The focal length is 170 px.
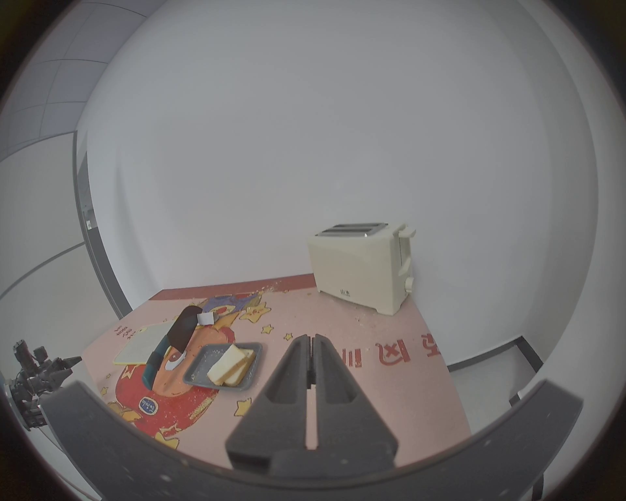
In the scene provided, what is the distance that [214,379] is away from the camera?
0.21 m

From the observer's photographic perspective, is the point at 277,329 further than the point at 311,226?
No

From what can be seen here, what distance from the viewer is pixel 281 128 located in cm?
44.5

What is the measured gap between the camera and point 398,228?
29.5 cm

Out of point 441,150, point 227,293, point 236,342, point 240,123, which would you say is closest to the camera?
point 236,342

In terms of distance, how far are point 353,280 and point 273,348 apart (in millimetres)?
215

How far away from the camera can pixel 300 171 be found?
1.584ft

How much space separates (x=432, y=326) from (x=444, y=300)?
0.423 ft

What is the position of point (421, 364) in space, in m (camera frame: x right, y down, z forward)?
(0.162, 0.169, 0.193)

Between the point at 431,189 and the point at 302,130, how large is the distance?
42.8 cm

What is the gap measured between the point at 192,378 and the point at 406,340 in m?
0.41

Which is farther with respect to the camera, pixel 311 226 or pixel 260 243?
pixel 260 243

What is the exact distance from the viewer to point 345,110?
0.40 m

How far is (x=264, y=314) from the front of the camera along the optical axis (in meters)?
0.42

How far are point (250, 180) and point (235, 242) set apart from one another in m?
0.23

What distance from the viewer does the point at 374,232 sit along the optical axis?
0.32 meters

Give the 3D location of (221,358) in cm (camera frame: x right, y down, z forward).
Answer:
(-17.1, 20.4, 26.3)

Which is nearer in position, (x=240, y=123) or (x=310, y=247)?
(x=310, y=247)

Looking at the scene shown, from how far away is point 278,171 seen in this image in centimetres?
49.4

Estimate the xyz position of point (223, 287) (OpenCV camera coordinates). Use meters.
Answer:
(-0.365, 0.153, 0.640)

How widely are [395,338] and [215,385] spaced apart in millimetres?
324

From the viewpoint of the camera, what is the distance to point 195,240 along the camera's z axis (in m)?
0.64

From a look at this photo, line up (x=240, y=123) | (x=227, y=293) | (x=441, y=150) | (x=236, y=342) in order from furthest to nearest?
(x=227, y=293)
(x=240, y=123)
(x=441, y=150)
(x=236, y=342)
